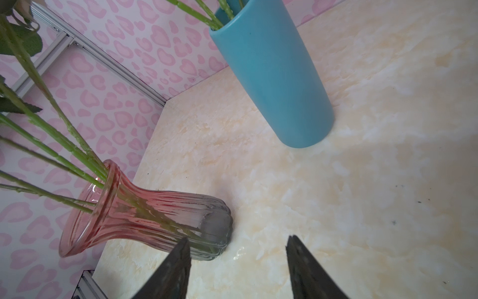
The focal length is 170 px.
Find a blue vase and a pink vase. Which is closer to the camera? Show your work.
Blue vase: at (258, 40), depth ≈ 15.6 cm
Pink vase: at (147, 216), depth ≈ 21.2 cm
Comparison: 15.6 < 21.2
Closer: blue vase
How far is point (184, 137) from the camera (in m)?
0.570
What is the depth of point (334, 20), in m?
0.375
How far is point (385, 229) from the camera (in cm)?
19.0
